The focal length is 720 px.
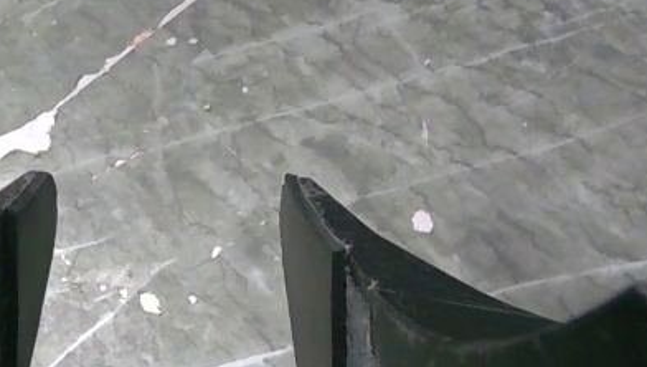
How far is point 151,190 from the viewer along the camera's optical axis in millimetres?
253

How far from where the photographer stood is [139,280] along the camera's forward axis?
0.811 ft

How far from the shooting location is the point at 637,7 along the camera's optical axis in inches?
9.77

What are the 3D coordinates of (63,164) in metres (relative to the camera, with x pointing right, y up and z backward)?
(-0.098, 0.007, -0.259)

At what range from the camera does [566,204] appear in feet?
0.781

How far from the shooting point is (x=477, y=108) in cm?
24.7

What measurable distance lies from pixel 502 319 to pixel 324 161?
0.173 meters

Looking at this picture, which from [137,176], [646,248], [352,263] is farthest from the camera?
[137,176]

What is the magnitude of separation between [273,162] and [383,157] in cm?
3.7

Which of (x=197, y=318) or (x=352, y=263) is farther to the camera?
(x=197, y=318)

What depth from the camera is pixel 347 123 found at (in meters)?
0.251

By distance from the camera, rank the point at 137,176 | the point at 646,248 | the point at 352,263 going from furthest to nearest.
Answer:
the point at 137,176, the point at 646,248, the point at 352,263

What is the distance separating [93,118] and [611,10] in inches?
7.22

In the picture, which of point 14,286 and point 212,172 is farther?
point 212,172

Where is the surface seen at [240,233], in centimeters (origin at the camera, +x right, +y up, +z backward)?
(-2.9, -1.7, -24.7)

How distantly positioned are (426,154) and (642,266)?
69mm

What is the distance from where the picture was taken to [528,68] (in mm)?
248

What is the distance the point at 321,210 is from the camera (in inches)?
4.83

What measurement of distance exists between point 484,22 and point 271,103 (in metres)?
0.078

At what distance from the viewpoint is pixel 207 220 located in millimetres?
249

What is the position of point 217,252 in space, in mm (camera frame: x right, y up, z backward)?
(-37, -23, -246)
